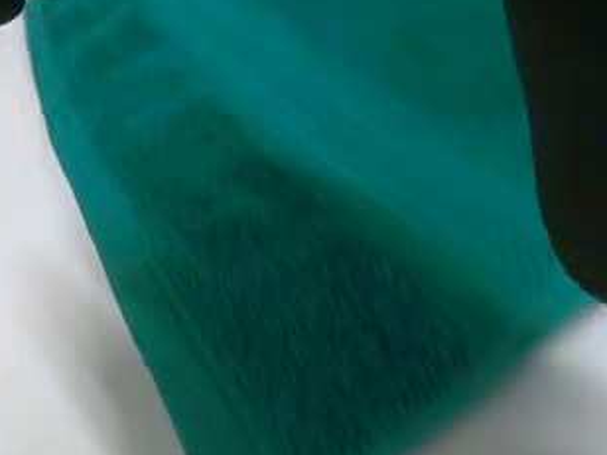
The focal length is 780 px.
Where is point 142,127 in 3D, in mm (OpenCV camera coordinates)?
(-63, -39, 296)

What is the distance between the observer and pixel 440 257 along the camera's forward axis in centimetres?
20.3

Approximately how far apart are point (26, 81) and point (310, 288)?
249 millimetres

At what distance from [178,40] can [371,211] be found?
0.147m

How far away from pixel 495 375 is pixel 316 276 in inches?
2.30

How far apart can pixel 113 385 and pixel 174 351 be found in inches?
0.83

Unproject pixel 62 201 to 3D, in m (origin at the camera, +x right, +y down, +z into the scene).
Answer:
(-0.095, -0.010, 0.294)

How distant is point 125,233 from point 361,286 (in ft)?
0.308

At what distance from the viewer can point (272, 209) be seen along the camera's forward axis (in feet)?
0.789

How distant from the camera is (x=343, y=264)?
215 mm

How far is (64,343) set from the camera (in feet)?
0.788

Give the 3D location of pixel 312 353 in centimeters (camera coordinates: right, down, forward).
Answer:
(0.2, 3.2, 20.0)

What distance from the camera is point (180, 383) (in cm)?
21.0

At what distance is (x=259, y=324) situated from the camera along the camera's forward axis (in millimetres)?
213

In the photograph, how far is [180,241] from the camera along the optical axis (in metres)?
0.246

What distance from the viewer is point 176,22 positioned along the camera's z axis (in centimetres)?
33.8

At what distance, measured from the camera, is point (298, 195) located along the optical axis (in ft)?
0.787
